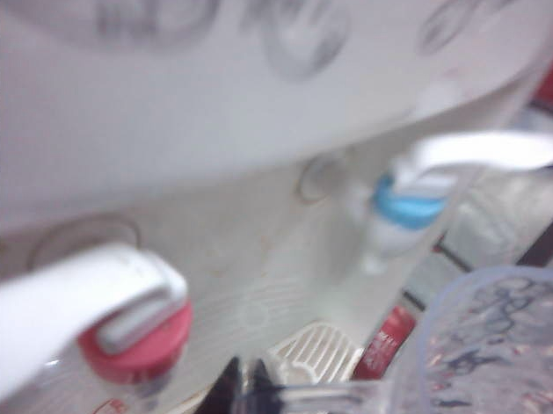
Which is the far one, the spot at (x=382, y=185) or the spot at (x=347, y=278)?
the spot at (x=347, y=278)

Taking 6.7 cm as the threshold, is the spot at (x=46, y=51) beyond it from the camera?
no

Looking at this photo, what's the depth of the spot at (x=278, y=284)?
22.8 cm

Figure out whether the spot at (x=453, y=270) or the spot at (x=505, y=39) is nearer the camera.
the spot at (x=505, y=39)

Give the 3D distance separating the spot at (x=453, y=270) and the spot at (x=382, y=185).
38.7 cm

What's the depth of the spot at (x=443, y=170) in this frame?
13.3 cm

